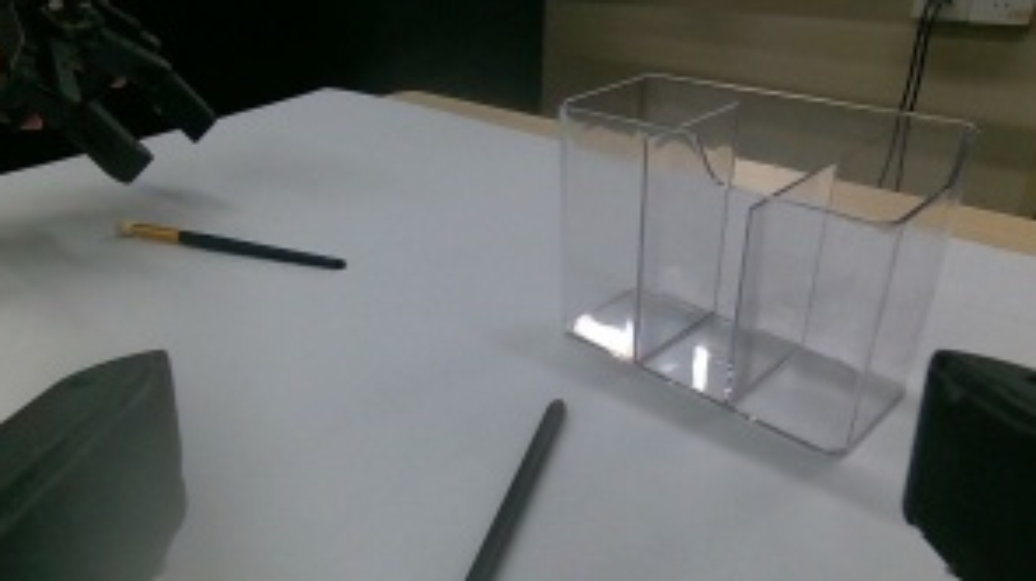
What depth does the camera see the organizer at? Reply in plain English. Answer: Close to 237 mm.
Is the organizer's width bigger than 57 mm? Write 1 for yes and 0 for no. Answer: 1
